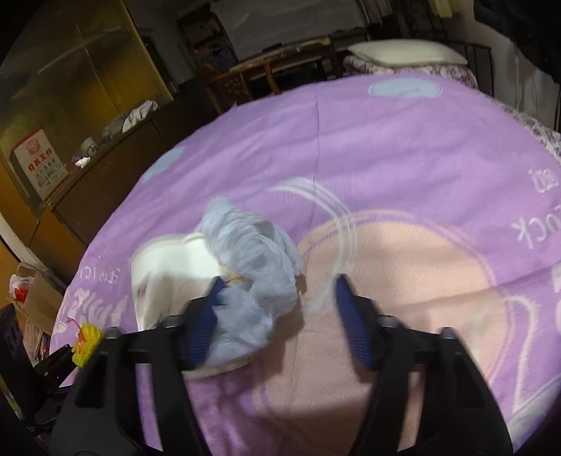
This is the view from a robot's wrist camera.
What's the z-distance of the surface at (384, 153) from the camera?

About 7.5 inches.

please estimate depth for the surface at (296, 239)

About 6.2 inches.

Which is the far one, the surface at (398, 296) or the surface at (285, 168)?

The surface at (285, 168).

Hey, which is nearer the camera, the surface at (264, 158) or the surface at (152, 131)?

The surface at (264, 158).

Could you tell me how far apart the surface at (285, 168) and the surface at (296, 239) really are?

About 3.9 inches.

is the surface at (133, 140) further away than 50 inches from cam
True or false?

False.

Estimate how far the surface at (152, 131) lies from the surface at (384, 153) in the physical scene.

About 35.3 inches.

